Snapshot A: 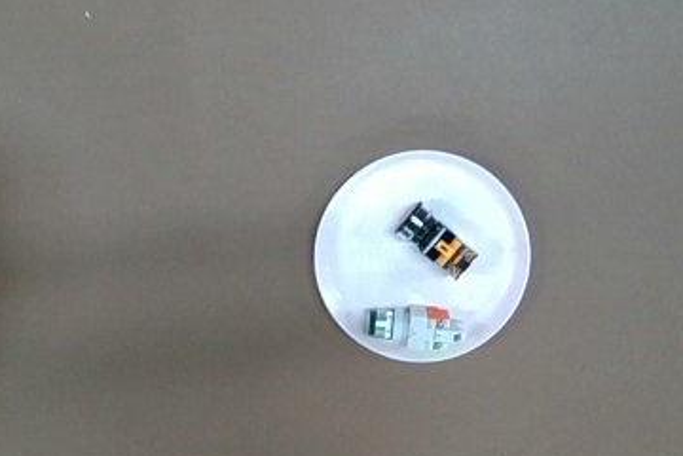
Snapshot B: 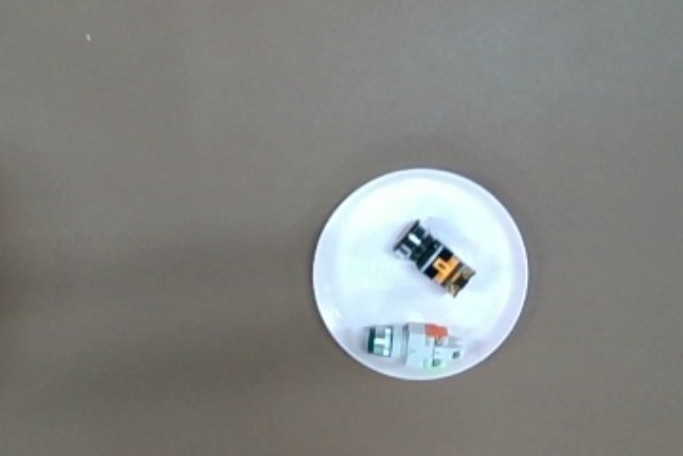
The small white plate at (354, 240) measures 19 cm across.
